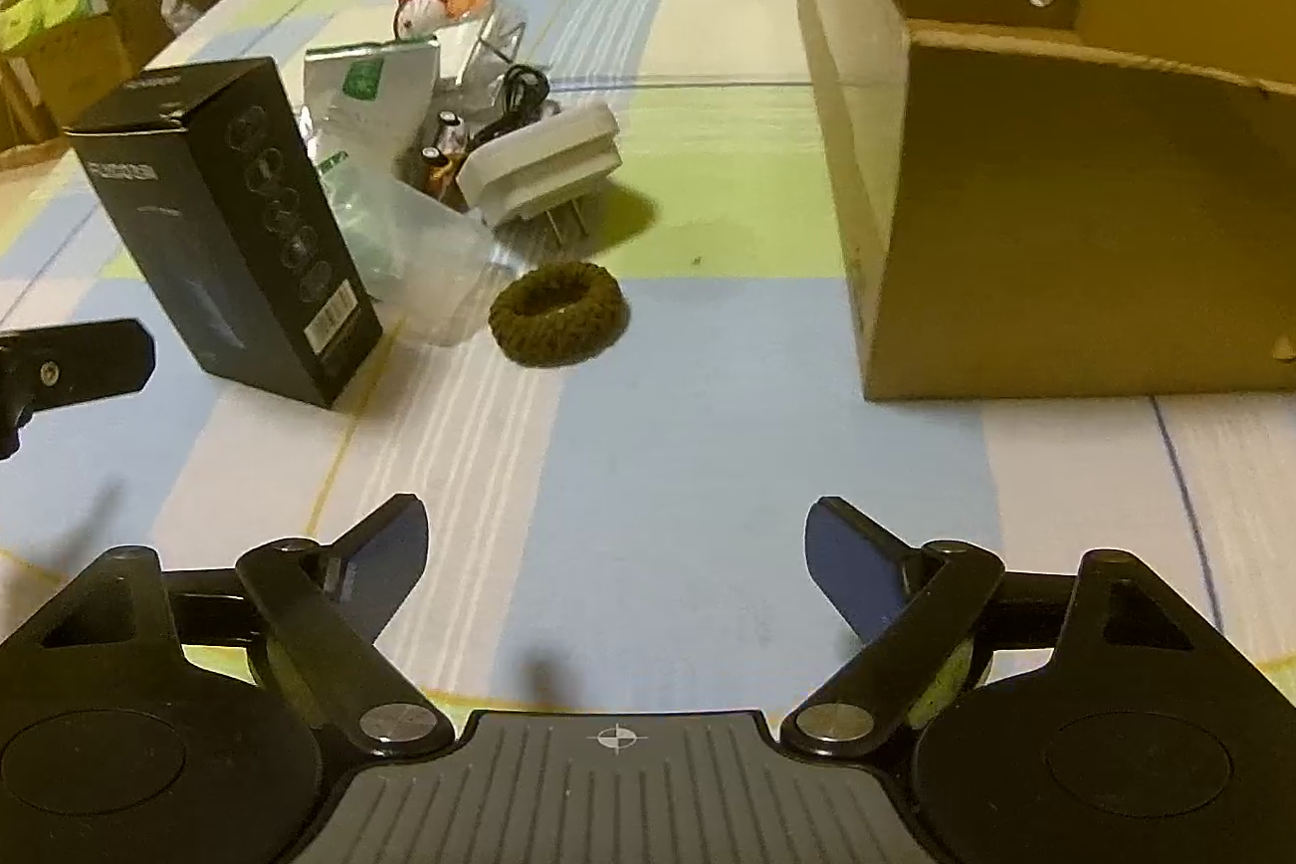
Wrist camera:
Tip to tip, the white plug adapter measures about 69 millimeters.
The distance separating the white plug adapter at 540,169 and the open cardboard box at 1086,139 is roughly 205 millimeters.
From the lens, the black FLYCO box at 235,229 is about 212 millimeters away.
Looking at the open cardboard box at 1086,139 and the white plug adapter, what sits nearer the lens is the open cardboard box.
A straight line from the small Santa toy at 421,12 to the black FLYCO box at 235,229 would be 310 millimeters long.
